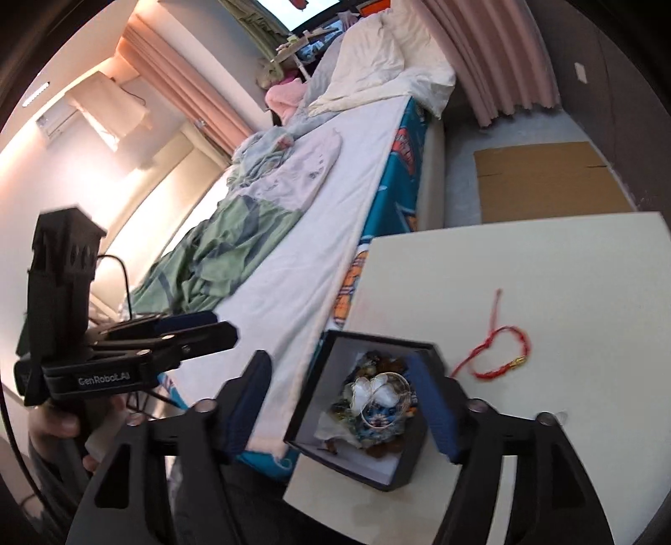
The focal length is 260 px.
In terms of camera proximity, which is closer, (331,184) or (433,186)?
(331,184)

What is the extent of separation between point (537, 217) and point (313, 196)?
0.765 m

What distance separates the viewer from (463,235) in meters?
0.287

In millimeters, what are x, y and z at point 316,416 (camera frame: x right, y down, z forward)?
(-21, 119, 220)

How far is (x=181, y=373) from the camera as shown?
46.7 cm

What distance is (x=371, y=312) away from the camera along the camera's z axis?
301 millimetres

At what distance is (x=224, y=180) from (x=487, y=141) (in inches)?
72.99

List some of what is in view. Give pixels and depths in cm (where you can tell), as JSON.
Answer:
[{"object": "black rectangular jewelry box", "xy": [336, 451], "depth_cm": 20.5}, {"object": "red beaded cord bracelet", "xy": [499, 356]}]

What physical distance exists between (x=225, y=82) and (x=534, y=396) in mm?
2404

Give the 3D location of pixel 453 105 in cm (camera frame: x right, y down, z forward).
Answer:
(67.0, -107.1, 112.0)

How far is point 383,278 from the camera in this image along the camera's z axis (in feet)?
1.051

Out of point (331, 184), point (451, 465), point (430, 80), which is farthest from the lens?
point (430, 80)

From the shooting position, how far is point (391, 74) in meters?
0.879

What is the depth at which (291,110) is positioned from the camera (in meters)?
1.432

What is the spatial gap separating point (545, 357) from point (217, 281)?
22.61 inches

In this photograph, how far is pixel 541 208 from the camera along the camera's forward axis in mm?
689

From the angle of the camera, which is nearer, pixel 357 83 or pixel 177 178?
pixel 357 83

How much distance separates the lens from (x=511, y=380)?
0.574 ft
